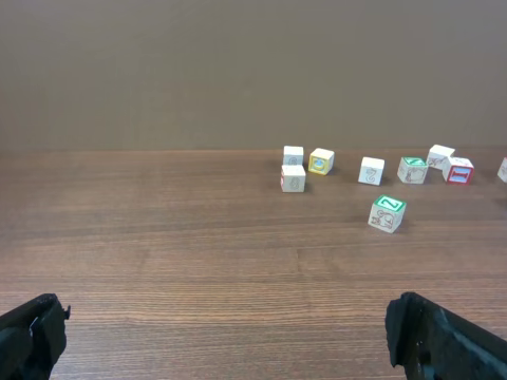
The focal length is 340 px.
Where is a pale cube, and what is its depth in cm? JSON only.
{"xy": [372, 164], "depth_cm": 49.4}
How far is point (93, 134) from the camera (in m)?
0.593
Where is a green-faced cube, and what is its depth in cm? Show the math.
Pixel: (389, 207)
Opposite edges: (380, 229), (392, 198)
Apparent size = √((392 - 380)² + (229 - 198)²) = 33 px
Real size ≈ 4.0 cm
Distance from the camera = focal length · real size / apparent size = 340 · 4.0 / 33 = 41.2 cm
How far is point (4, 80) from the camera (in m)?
0.548
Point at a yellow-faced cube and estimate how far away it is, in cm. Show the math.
Pixel: (320, 165)
Opposite edges: (318, 174), (323, 149)
Apparent size = √((323 - 318)² + (174 - 149)²) = 25 px
Real size ≈ 3.9 cm
Distance from the camera = focal length · real size / apparent size = 340 · 3.9 / 25 = 53.0 cm
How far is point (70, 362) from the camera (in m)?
0.260
